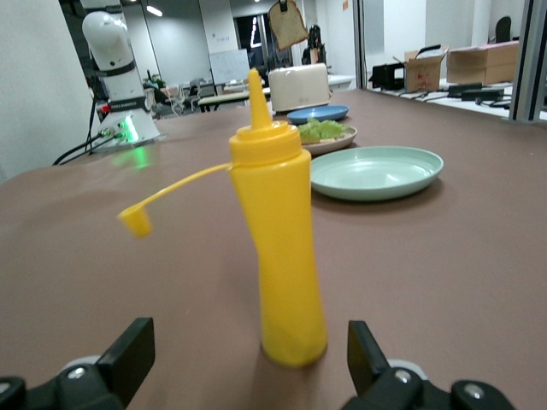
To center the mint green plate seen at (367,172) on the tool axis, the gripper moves 0.157 m right and 0.071 m up.
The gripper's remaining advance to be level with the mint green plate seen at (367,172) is 0.356 m.
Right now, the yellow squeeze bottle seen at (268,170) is 0.078 m from the gripper tips.
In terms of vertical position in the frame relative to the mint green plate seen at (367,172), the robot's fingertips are further down.
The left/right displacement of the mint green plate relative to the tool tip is 0.157 m right.
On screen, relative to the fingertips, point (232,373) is lower.
